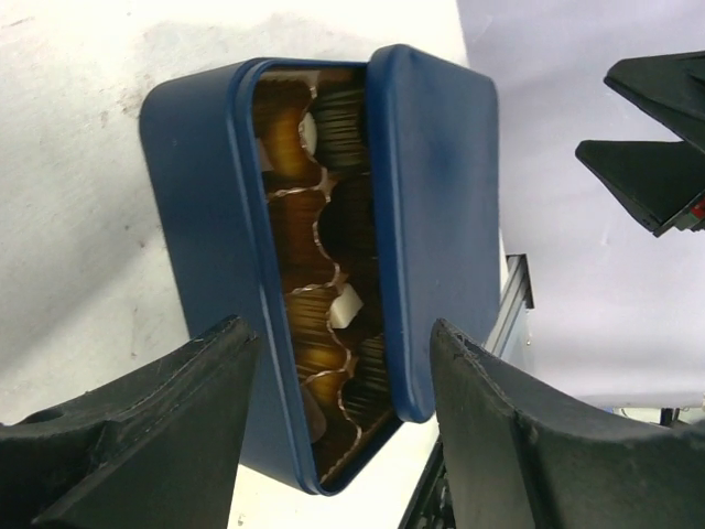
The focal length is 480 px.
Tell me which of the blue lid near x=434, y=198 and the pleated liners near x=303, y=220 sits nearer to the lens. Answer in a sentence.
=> The pleated liners are closest.
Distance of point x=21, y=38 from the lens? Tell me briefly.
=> Close to 15.2 cm.
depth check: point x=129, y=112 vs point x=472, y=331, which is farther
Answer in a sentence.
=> Point x=472, y=331 is further.
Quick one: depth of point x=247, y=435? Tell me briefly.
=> Close to 20.5 cm.
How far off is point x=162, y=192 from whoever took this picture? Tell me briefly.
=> About 18.9 cm.
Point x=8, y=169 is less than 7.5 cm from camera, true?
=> No
